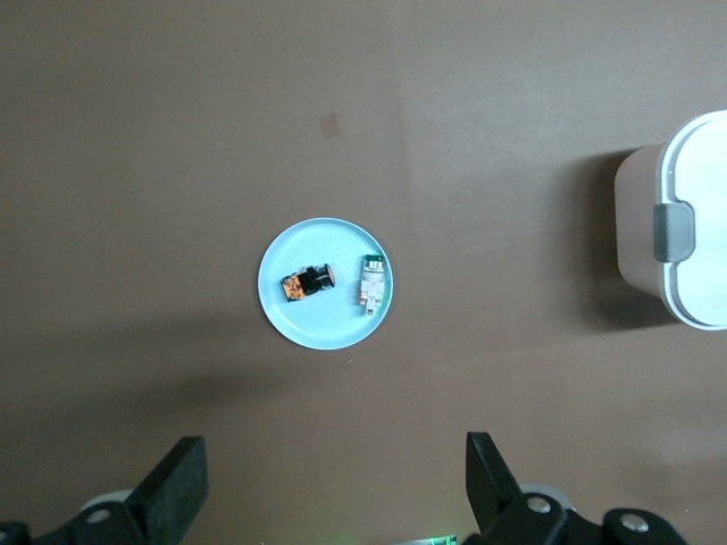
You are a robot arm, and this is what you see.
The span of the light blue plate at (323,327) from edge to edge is 18.8 cm.
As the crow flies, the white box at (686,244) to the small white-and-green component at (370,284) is 36.3 cm.
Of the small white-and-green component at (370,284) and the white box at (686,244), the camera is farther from the small white-and-green component.
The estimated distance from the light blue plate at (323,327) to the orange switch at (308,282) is 7.6 cm.
